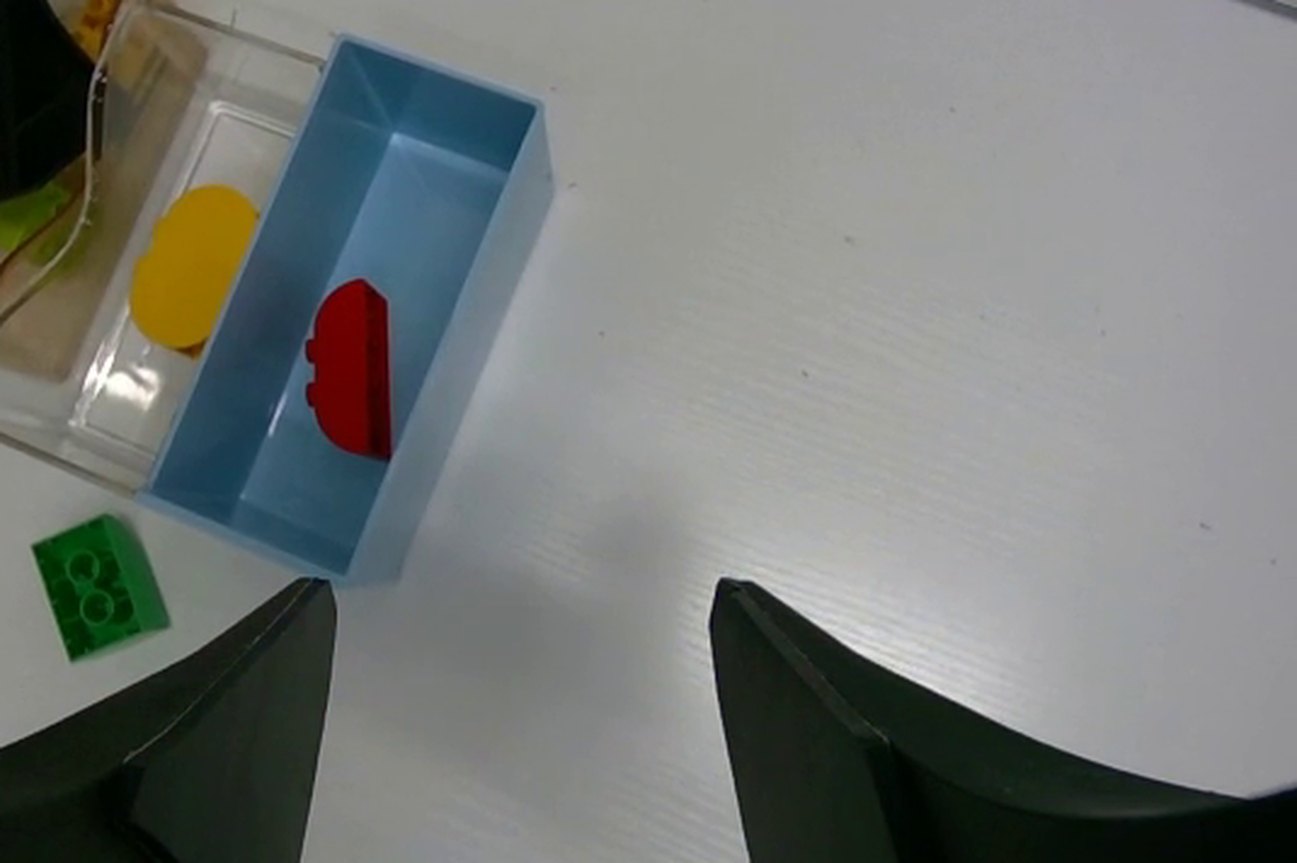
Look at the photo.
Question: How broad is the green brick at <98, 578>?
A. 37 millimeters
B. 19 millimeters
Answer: A. 37 millimeters

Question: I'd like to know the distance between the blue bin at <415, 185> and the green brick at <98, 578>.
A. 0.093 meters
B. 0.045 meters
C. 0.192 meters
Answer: C. 0.192 meters

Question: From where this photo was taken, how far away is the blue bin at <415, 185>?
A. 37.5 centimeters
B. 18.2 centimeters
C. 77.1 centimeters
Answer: A. 37.5 centimeters

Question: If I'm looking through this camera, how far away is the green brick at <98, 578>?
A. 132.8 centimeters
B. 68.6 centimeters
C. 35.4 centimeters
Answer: C. 35.4 centimeters

